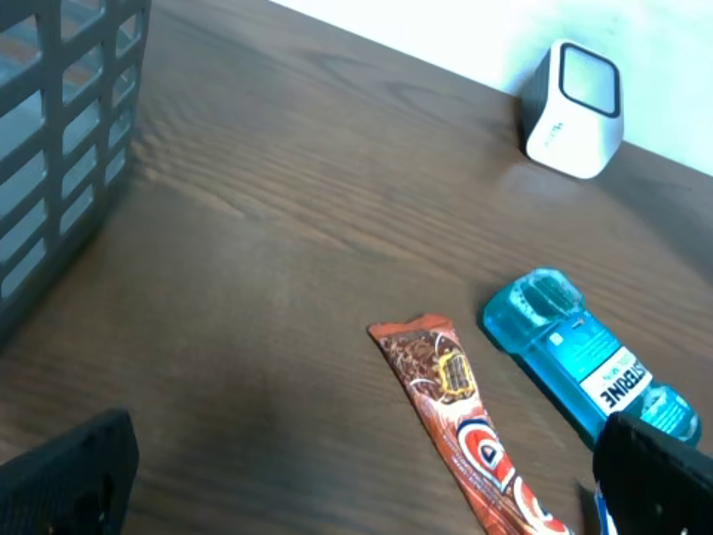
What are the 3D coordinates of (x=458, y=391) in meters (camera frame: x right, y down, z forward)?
(0.054, 0.066, 0.255)

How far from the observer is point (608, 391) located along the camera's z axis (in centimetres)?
27.2

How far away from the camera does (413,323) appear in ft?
0.948

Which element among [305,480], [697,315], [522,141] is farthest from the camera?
[522,141]

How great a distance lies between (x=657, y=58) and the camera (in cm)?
55.1

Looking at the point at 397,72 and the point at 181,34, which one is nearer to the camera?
the point at 181,34

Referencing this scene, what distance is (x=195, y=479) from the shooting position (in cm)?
20.5

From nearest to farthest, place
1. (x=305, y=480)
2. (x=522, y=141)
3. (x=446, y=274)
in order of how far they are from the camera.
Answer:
(x=305, y=480) → (x=446, y=274) → (x=522, y=141)

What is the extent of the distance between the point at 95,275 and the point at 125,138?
0.236 feet

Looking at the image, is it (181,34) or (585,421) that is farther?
(181,34)

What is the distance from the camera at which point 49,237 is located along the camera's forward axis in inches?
7.72

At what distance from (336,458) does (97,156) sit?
17.3 centimetres

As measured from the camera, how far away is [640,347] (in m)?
0.360

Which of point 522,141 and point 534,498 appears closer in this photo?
point 534,498

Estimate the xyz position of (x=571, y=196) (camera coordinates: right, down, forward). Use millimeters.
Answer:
(212, -70, 472)

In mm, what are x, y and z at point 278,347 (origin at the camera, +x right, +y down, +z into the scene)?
(-42, 42, 258)

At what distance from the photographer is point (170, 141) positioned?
33.1 cm

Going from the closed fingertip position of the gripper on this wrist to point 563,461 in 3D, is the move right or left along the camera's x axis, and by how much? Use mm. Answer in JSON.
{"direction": "right", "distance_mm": 118}

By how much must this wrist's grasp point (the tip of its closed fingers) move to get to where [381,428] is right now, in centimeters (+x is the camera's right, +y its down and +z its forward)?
(1.2, 4.9, 15.3)

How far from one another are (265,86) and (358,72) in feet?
0.393

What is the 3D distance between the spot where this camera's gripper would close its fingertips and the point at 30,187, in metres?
0.145

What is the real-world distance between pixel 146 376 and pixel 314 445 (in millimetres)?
85

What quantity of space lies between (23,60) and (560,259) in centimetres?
37.5

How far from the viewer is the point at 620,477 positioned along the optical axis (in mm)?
87

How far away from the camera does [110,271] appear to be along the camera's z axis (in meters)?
0.253

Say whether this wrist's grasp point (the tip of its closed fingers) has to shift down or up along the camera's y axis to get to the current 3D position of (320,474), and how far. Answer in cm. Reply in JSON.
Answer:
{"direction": "down", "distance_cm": 6.2}

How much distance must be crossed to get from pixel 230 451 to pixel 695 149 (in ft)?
2.270
